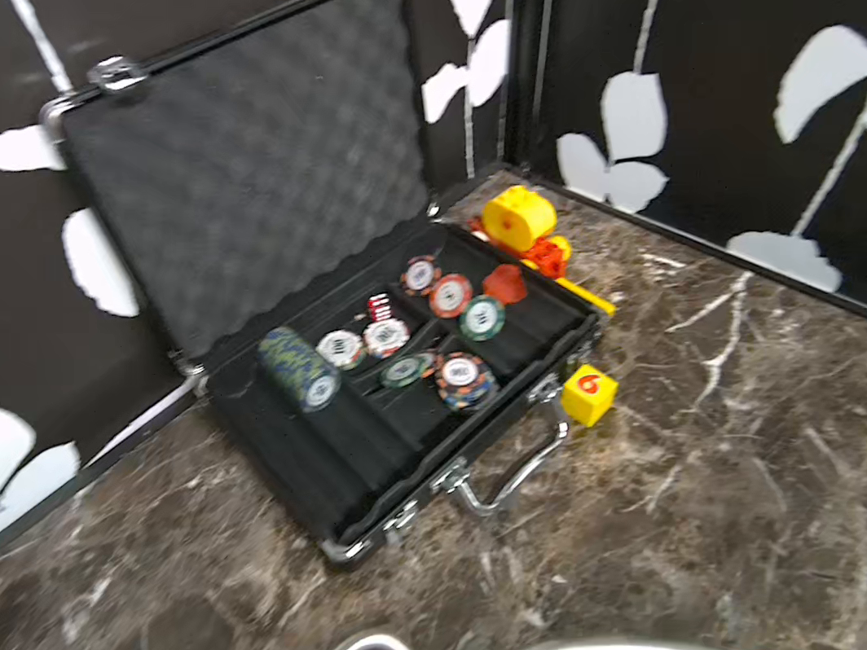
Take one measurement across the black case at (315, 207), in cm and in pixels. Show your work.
True size ≈ 36.0 cm
Edges: (218, 35), (487, 511)
Size in the image = √((487 − 218)² + (511 − 35)²) = 547 px
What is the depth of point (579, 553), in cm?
37.1
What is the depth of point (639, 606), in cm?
34.6
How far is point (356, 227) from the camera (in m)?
0.504
